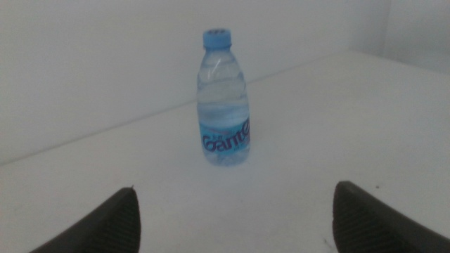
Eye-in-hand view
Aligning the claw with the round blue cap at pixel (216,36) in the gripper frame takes 0.5 inches left and 1.6 inches up.
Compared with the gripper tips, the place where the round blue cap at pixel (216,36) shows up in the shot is higher.
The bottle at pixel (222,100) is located 9.9 inches from the end effector's fingertips.
